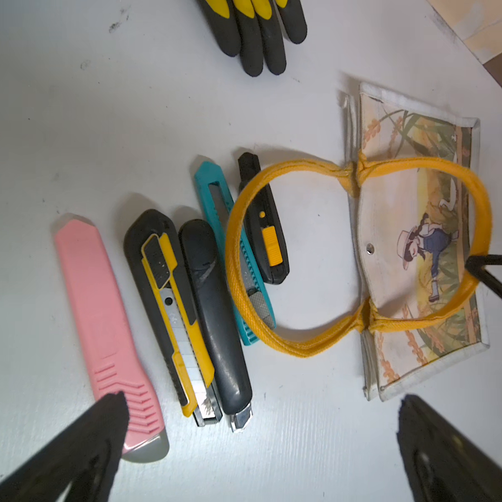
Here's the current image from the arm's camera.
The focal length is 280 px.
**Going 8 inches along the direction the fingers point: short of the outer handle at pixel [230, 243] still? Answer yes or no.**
No.

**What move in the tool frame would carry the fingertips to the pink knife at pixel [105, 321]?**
Left: 3.9 inches, down: 1.2 inches, forward: 3.0 inches.

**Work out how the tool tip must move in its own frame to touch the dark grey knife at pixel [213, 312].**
Left: 1.4 inches, down: 1.8 inches, forward: 4.1 inches.

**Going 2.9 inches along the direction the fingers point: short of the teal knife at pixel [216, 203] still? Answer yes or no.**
Yes.

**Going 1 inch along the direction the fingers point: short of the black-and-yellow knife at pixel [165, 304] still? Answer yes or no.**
Yes.

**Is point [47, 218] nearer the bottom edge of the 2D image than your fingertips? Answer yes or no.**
No.

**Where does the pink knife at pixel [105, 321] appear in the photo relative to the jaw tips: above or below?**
Above.

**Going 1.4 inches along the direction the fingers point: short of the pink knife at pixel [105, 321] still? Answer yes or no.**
Yes.

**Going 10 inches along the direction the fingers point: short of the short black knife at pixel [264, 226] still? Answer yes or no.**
No.

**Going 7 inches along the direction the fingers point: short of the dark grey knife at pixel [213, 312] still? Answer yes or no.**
No.

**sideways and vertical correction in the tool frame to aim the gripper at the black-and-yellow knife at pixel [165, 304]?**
Left: 2.6 inches, down: 1.2 inches.

